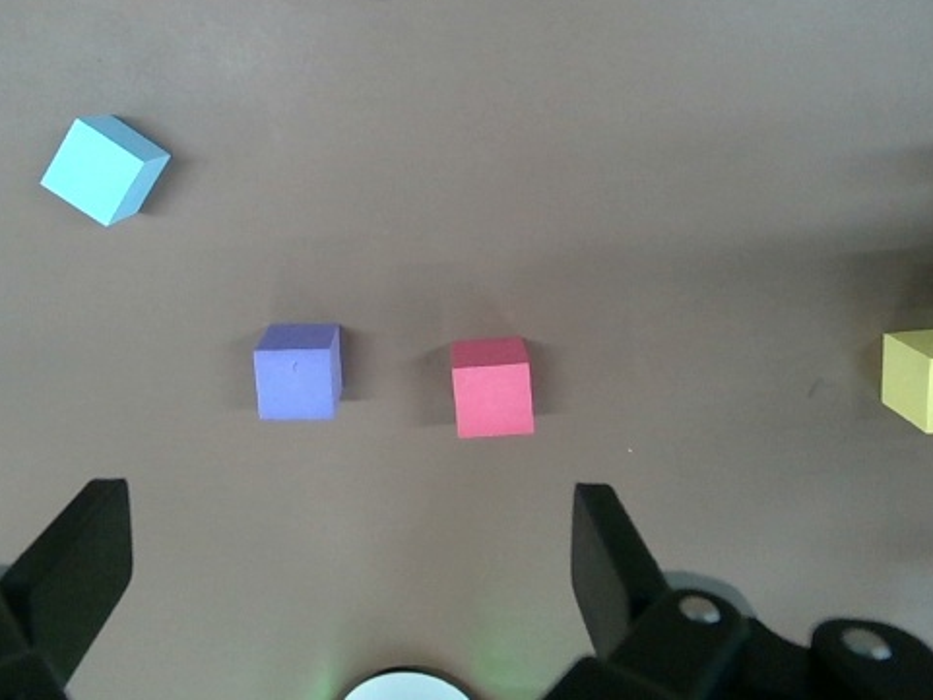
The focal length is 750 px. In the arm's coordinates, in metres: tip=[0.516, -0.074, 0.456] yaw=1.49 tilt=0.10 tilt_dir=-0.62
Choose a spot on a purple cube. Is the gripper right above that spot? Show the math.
Purple cube: pixel (299, 381)
Going straight down, the gripper lands at: (414, 221)
Error right in the image ~ -0.091 m
Error up in the image ~ -0.119 m
Image right, in the arm's axes = (cos(yaw), sin(yaw)) = (cos(1.49), sin(1.49)) = (0.081, 0.997)
Image up, in the arm's axes = (-sin(yaw), cos(yaw)) = (-0.997, 0.081)
Move = error right * image right + error up * image up = -0.091 * (0.081, 0.997) + (-0.119) * (-0.997, 0.081) = (0.111, -0.100) m
Target = tip + move = (0.516, -0.074) + (0.111, -0.100) = (0.627, -0.174) m
Distance to move = sqrt(0.111**2 + (-0.100)**2) = 0.149 m
Lined up (within 0.02 m)? 0.149 >= 0.02, so no
